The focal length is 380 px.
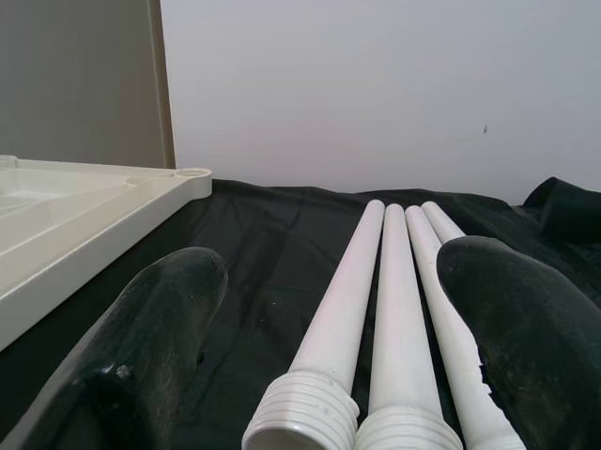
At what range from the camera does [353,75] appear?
1.950 ft

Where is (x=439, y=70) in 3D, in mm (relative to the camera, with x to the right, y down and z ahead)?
(213, -226, 572)

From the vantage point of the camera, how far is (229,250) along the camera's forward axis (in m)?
0.412

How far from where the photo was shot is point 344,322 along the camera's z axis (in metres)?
0.237

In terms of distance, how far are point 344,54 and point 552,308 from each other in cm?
59.0

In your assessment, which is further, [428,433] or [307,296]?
[307,296]

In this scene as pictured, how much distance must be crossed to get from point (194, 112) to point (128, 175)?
17.3 cm

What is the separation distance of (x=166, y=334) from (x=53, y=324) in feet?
0.874

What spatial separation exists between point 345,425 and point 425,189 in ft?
1.702

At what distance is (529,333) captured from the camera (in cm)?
6.5

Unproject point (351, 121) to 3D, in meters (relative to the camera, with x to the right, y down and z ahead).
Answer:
(0.085, -0.160, 0.615)

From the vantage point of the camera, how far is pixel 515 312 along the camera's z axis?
6.9cm

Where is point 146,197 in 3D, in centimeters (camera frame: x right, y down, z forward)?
(-21.0, -3.2, 52.3)

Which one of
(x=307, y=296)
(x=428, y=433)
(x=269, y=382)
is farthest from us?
(x=307, y=296)

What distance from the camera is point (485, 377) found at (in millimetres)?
88

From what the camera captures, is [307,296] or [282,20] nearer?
[307,296]

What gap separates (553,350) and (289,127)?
60.3cm

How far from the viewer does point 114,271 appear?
35.6cm

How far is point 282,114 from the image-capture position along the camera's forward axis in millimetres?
632

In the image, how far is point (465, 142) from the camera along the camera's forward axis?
23.44 inches

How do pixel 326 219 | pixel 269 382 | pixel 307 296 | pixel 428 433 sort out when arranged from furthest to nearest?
1. pixel 326 219
2. pixel 307 296
3. pixel 269 382
4. pixel 428 433

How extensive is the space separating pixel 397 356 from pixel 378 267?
0.502ft

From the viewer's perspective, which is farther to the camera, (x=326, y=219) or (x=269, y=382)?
(x=326, y=219)
